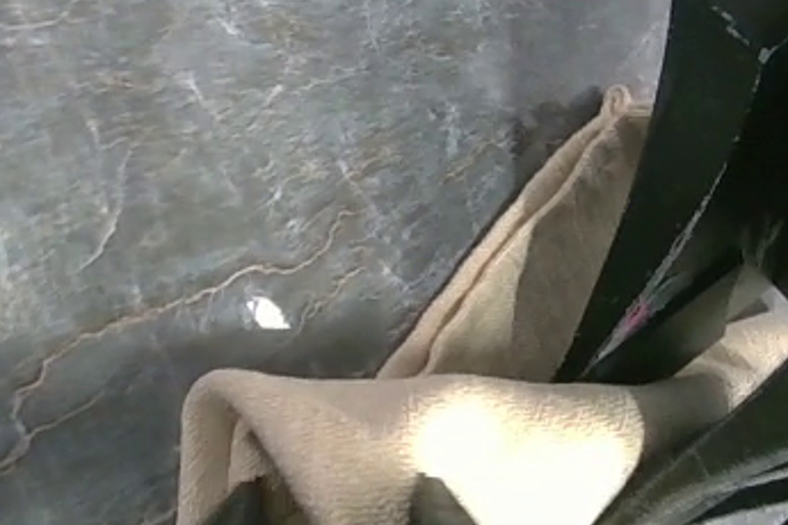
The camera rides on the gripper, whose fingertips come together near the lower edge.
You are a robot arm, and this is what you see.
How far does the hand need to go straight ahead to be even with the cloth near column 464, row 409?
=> 0.6 in
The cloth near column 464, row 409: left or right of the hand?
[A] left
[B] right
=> B
